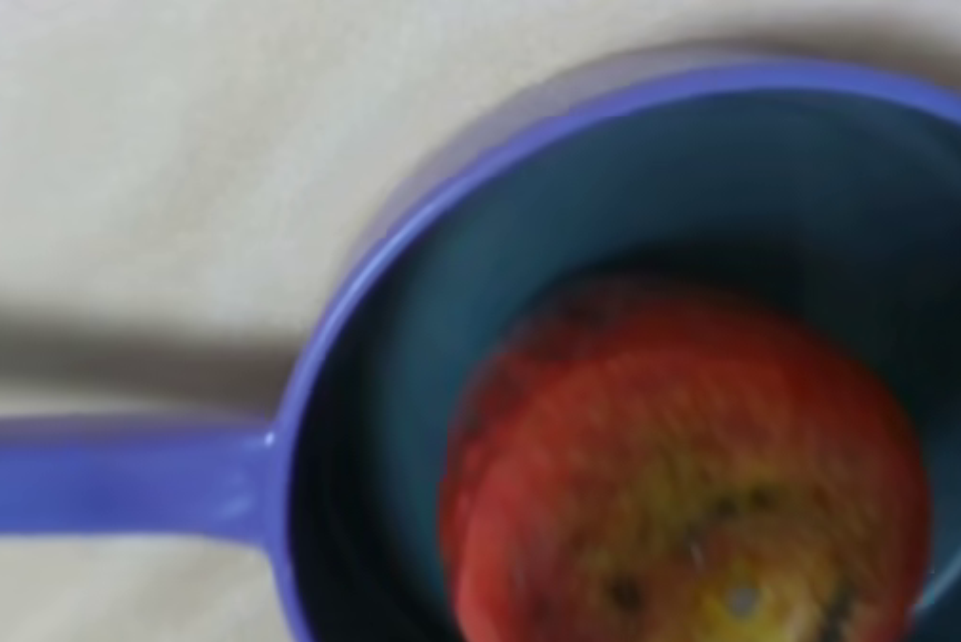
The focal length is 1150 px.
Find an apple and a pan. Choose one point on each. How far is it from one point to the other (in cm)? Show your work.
Apple: pixel (693, 530), depth ≈ 14.9 cm
Pan: pixel (411, 231), depth ≈ 15.6 cm
Offset across the image ≈ 5.4 cm
Depth offset = 15.6 - 14.9 = 0.7 cm
Distance = √(offset across the image² + depth offset²) = √(5.4² + 0.7²) = 5.4 cm
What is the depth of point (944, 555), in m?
0.223
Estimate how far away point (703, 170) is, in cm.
18.6
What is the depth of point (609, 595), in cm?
15.3
